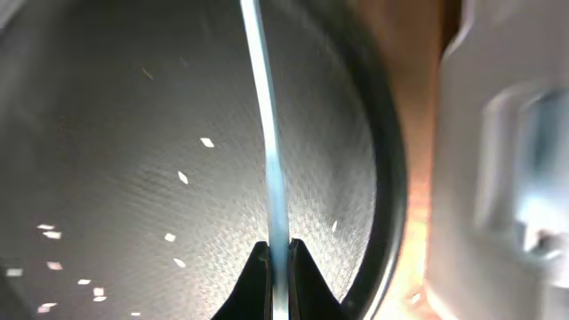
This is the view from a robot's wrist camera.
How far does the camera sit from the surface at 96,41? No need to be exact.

~226 millimetres

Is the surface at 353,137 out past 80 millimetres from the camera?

Yes

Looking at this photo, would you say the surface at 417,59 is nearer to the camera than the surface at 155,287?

Yes

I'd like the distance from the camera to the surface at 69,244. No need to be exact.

~240 millimetres

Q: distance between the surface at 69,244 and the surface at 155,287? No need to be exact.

~85 millimetres

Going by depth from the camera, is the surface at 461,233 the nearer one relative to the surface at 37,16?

Yes

